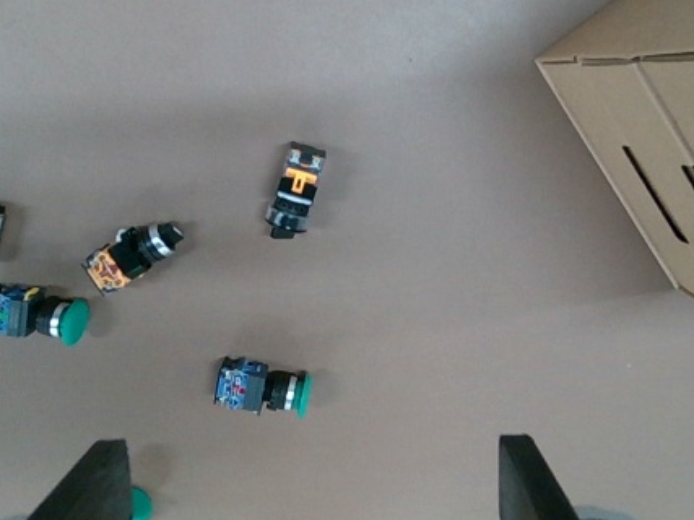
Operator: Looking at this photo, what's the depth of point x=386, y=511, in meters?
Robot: 0.610 m
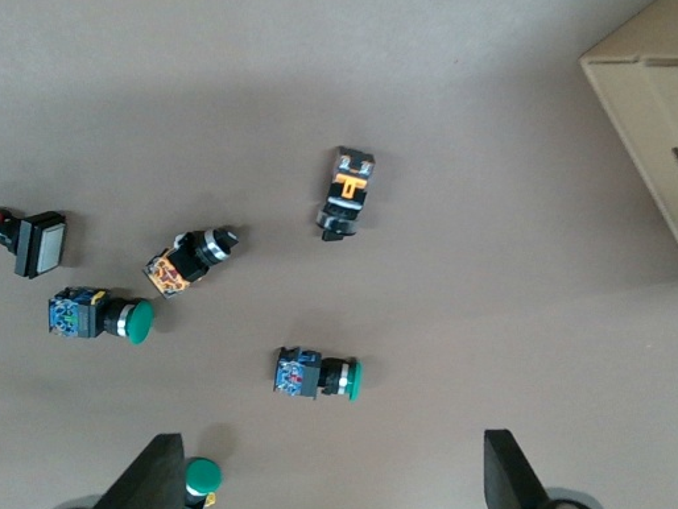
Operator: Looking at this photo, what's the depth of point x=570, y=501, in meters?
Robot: 0.105 m
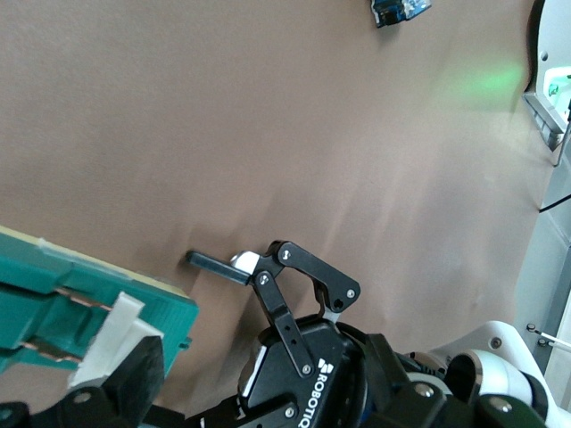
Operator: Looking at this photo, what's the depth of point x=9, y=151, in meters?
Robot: 0.150 m
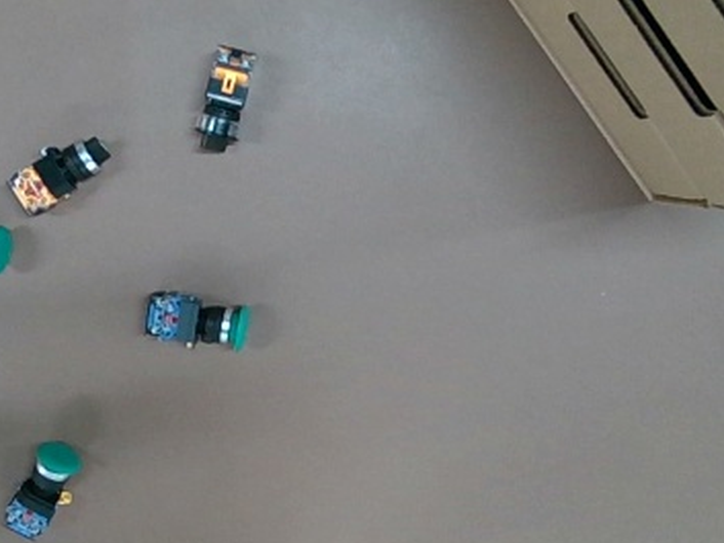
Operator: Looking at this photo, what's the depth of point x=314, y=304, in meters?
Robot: 0.649 m
